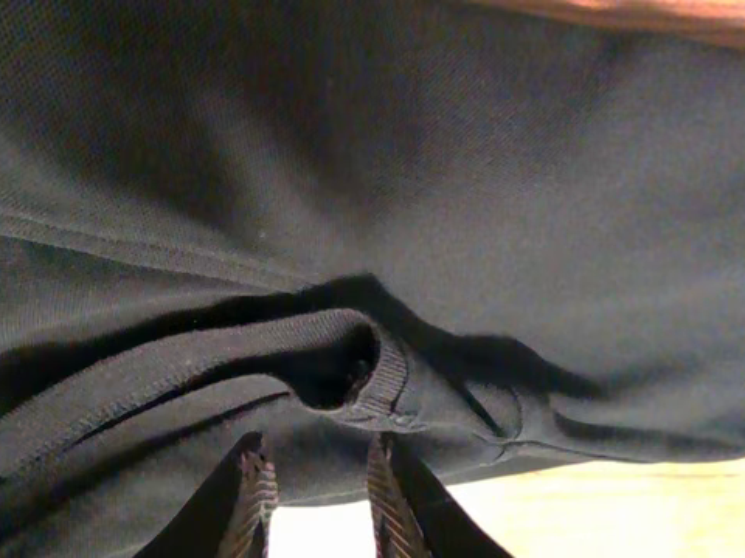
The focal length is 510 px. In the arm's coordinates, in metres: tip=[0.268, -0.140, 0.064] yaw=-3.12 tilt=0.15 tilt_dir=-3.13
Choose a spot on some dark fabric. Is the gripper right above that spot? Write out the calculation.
Dark fabric: at (233, 199)
Spot straight below the gripper: (292, 323)
Error right in the picture: about -0.013 m
Error up in the picture: about 0.036 m
Picture right, in the arm's axes = (cos(yaw), sin(yaw)) = (cos(-3.12), sin(-3.12)) = (-1.000, -0.022)
Picture up, in the arm's axes = (-sin(yaw), cos(yaw)) = (0.022, -1.000)
Move = error right * picture right + error up * picture up = -0.013 * (-1.000, -0.022) + 0.036 * (0.022, -1.000) = (0.014, -0.036) m
Target = tip + move = (0.268, -0.140) + (0.014, -0.036) = (0.282, -0.176) m
Distance to move = sqrt(0.014^2 + (-0.036)^2) = 0.039 m
Lined up (within 0.02 m)? 0.039 >= 0.02, so no
